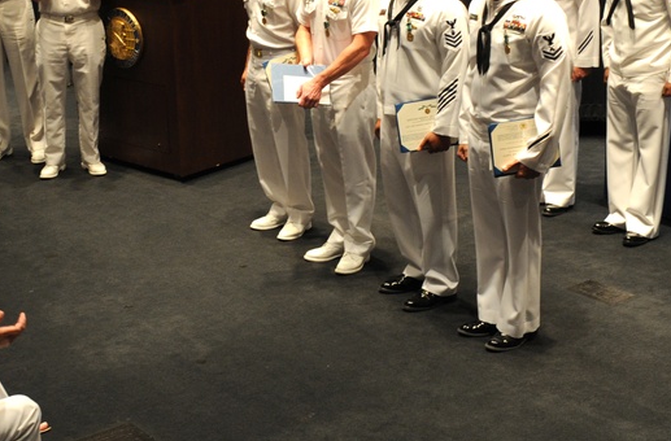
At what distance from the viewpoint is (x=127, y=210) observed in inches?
271

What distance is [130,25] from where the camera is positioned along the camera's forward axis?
23.7 ft

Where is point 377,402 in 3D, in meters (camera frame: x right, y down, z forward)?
(0.15, 0.68, 4.63)

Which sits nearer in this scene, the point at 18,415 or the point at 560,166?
the point at 18,415

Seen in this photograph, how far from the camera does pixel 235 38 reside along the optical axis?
24.4 ft

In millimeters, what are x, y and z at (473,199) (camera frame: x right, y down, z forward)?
(559, -87, 5039)

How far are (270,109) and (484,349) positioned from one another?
195cm

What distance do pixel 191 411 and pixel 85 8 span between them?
3379 mm

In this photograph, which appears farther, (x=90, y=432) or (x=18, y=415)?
(x=90, y=432)

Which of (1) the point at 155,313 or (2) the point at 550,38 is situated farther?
(1) the point at 155,313

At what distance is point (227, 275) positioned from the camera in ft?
19.4

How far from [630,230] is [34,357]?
2999 millimetres

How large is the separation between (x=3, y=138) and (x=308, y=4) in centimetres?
298

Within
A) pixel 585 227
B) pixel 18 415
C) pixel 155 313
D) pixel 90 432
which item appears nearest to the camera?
pixel 18 415

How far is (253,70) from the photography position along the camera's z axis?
20.9 ft

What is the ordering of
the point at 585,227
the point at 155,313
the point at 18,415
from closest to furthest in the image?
the point at 18,415 < the point at 155,313 < the point at 585,227

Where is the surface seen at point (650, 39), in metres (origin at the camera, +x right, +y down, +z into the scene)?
(1.55, -0.89, 6.11)

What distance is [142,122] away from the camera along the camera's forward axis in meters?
7.45

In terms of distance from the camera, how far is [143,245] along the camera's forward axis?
632 centimetres

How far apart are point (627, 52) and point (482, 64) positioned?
1.63 meters

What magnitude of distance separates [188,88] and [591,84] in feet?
9.13

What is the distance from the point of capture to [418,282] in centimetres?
571

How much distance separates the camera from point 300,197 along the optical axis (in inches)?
251
